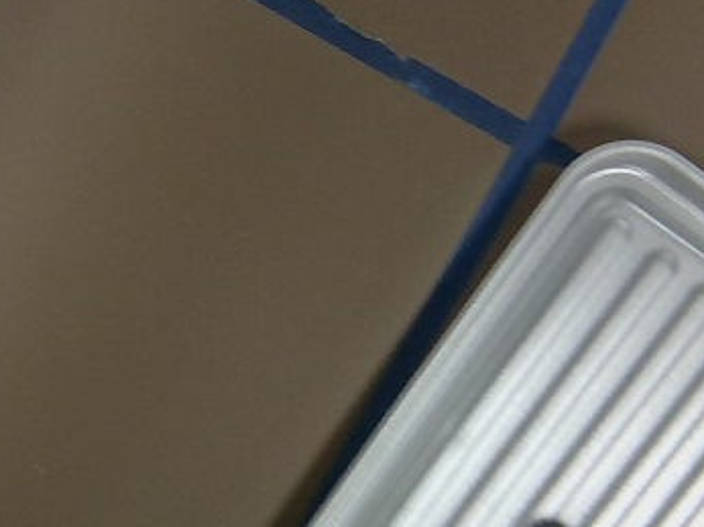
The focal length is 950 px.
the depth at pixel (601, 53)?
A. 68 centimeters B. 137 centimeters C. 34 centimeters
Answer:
C.
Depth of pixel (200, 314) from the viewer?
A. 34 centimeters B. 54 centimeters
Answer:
A.
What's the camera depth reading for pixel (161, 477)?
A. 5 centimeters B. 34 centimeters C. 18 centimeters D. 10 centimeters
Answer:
B.
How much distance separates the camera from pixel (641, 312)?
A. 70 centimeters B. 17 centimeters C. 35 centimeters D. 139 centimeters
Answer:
C.
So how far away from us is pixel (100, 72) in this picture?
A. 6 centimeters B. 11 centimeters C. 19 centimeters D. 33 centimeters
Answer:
D.
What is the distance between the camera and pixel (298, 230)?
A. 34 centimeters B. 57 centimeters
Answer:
A.
